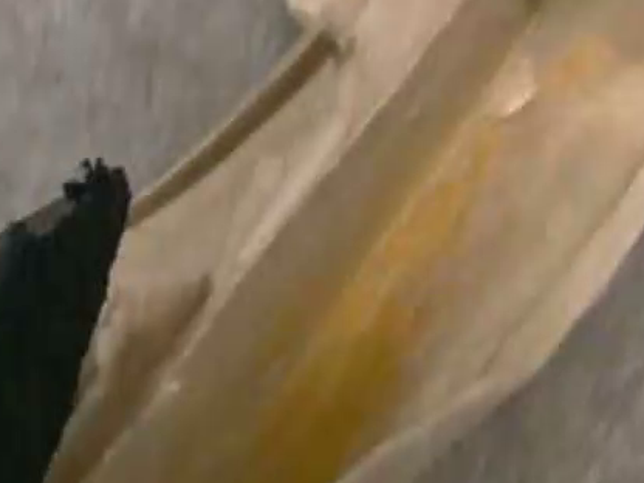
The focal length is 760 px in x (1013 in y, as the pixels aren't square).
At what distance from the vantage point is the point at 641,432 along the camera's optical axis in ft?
0.56

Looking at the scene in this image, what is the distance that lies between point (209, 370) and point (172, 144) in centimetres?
4.3

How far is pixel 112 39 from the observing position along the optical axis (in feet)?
0.56

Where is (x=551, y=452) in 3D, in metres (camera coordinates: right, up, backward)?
(0.051, -0.035, -0.167)

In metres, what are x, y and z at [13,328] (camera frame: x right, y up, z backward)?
(-0.037, -0.008, -0.093)

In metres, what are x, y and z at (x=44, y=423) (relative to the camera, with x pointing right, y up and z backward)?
(-0.035, -0.017, -0.101)

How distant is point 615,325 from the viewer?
172mm

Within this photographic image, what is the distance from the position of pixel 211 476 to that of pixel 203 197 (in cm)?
4.1

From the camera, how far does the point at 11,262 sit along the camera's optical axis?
3.72 inches

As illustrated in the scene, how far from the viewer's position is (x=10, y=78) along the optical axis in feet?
0.55

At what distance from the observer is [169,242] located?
15.2cm

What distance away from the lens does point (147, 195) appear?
0.527ft

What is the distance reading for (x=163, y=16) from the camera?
17.2 centimetres

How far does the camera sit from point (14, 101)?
0.17 m
